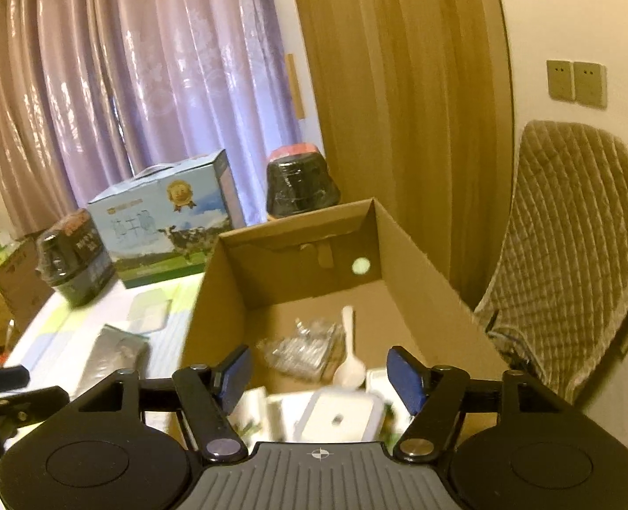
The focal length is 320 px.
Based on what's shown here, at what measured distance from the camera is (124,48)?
1117 millimetres

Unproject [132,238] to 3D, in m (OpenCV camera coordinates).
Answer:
(-0.342, -0.036, 0.557)

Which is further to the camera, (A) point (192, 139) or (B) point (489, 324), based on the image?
(A) point (192, 139)

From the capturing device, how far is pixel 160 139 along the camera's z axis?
53.27 inches

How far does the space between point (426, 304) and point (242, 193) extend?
1317 mm

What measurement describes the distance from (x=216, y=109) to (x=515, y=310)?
4.468 feet

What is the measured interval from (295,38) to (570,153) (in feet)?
2.311

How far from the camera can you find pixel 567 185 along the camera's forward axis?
498 millimetres

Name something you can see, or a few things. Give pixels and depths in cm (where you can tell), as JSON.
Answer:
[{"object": "clear bag", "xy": [303, 352]}, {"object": "cardboard box", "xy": [426, 277], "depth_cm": 28.0}]

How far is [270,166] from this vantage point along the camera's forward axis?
51.7 centimetres

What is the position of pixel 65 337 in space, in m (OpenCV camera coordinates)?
(-0.487, 0.152, 0.497)

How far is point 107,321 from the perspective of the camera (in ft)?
1.717

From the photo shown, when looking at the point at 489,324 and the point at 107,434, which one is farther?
the point at 489,324

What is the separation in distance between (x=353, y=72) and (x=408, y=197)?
1.046ft

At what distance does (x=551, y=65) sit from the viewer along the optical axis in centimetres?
47.9

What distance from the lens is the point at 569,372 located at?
490 millimetres

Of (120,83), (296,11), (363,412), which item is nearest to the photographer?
(363,412)

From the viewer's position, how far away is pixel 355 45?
1.915 feet
